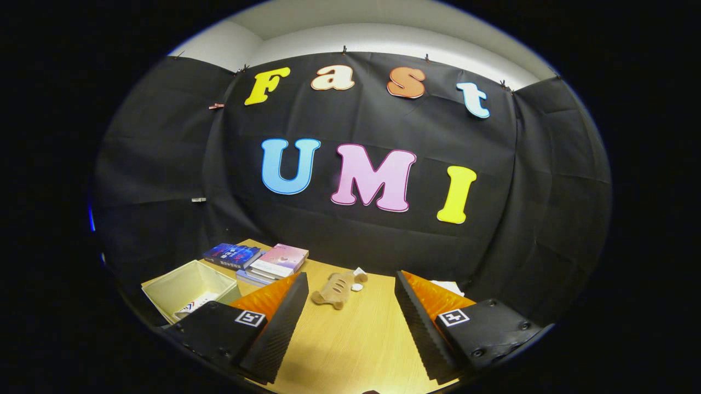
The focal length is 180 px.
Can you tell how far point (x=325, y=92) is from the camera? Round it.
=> That's 75 cm.
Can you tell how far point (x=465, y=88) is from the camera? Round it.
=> That's 62 cm.
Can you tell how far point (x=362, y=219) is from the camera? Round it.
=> That's 81 cm.
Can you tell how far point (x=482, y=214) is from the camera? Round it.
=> That's 74 cm.
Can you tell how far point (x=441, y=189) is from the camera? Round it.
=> That's 75 cm.
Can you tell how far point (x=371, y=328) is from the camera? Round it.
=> That's 40 cm.
